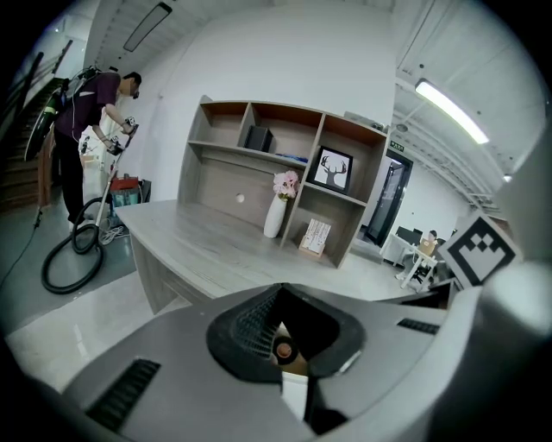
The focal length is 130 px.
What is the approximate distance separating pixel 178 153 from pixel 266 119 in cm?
74.7

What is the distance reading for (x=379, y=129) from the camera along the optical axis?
0.369m

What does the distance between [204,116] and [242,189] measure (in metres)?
0.467

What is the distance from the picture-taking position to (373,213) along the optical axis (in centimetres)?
338.7

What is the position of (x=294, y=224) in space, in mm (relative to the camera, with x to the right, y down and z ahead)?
(80, 23, 629)

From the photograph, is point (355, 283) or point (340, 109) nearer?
point (355, 283)

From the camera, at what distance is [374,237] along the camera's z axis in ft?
9.945

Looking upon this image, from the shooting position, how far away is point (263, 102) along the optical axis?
41.7 cm

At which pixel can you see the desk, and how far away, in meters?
(199, 245), 0.367 meters

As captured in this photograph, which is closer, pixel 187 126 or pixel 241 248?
pixel 241 248

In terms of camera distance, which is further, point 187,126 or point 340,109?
point 187,126

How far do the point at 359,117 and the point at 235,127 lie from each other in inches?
23.04

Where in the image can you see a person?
[79,114]

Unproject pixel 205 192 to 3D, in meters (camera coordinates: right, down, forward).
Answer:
(-0.431, -0.167, 0.709)

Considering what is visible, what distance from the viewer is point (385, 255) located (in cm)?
269.3

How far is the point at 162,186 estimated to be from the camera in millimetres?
916

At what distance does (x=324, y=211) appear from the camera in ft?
1.913

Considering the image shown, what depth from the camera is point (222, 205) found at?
2.307 feet
